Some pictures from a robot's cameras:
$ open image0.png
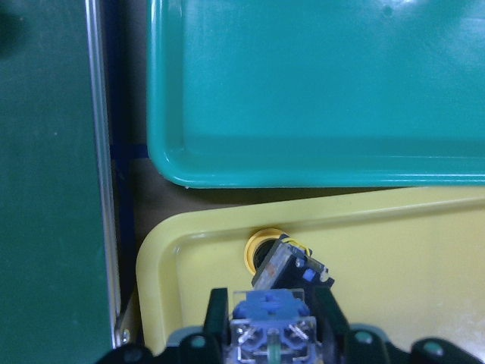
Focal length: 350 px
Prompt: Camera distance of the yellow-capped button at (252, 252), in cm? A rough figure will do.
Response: 26 cm.

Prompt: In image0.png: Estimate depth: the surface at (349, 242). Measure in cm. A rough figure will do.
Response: 27 cm.

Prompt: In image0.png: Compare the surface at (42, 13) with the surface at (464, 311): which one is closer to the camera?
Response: The surface at (42, 13).

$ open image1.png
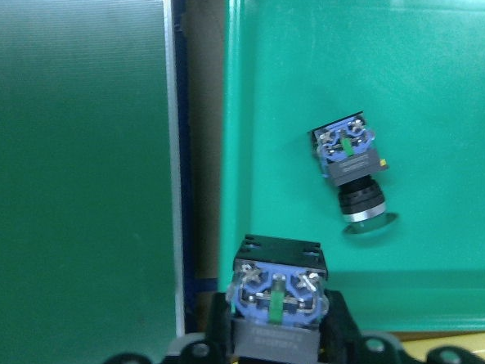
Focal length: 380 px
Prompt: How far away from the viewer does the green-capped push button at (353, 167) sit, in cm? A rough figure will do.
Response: 23 cm.

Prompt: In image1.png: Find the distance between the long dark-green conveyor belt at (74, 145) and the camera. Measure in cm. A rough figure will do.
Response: 19 cm.

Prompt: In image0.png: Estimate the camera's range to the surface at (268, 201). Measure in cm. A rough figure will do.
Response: 26 cm.

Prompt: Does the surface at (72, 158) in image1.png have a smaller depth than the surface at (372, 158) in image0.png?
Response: Yes.

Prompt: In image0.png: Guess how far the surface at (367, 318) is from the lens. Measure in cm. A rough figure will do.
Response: 28 cm.

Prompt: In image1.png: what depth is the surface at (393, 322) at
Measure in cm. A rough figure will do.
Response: 26 cm.

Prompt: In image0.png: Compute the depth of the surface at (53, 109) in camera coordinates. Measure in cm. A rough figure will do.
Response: 17 cm.

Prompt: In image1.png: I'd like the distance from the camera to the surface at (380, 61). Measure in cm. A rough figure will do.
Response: 26 cm.

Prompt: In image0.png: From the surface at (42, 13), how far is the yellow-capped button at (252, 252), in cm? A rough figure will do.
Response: 19 cm.

